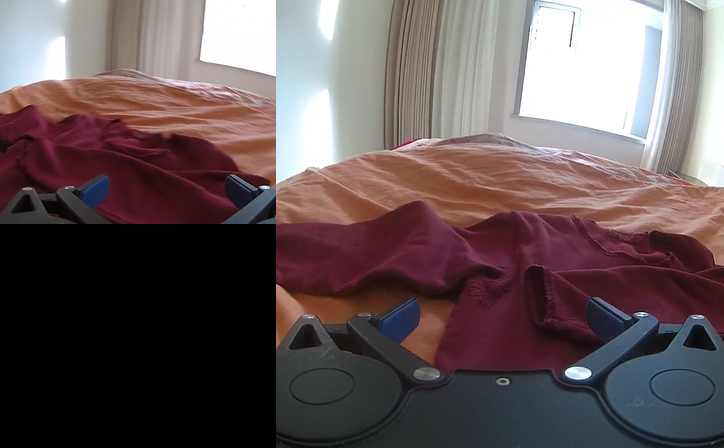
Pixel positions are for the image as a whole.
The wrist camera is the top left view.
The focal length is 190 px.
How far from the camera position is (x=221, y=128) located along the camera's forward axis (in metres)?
0.388

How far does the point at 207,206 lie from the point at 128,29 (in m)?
2.782

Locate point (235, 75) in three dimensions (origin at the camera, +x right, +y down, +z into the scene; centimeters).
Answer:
(124.5, -50.6, 227.2)

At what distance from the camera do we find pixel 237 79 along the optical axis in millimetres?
2267

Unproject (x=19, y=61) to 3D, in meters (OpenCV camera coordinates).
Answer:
(-1.187, -0.513, 1.605)

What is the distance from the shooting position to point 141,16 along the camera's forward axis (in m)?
2.531

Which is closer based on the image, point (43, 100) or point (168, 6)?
point (43, 100)

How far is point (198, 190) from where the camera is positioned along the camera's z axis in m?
0.201

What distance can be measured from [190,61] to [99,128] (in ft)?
7.784

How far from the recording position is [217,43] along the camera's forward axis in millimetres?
2722

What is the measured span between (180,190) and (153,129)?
0.185 metres

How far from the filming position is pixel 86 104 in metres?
0.490

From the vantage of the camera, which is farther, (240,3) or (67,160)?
(240,3)

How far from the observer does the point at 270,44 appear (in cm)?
238.9

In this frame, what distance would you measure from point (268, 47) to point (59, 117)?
313.3 cm

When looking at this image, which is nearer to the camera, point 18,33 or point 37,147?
point 37,147

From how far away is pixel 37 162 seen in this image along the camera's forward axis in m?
0.260

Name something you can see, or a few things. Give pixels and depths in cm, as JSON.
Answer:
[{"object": "orange bed", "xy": [268, 132], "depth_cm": 37.5}]
